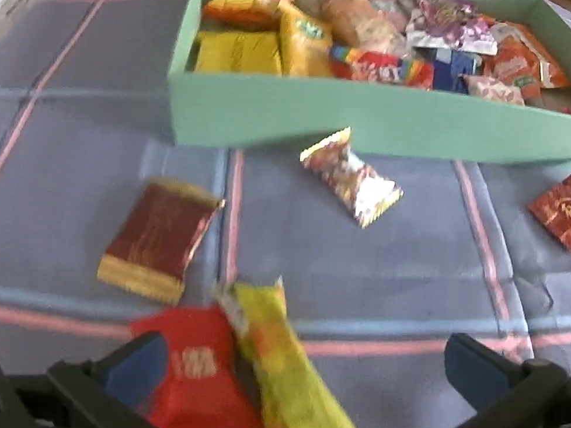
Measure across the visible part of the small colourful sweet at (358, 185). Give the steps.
Physical size ≈ 5.9 cm
Opposite edges: (319, 140), (383, 213)
Apparent size = sqrt((383 - 319)^2 + (213 - 140)^2) = 97 px
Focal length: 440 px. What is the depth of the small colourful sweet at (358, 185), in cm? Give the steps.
Depth = focal length * physical size / apparent size = 440 * 5.9 / 97 = 26.8 cm
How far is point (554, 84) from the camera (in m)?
0.369
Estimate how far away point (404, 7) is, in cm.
38.5
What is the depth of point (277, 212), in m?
0.249
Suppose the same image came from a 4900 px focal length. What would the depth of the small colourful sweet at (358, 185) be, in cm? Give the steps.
Depth = focal length * physical size / apparent size = 4900 * 5.9 / 97 = 298.0 cm
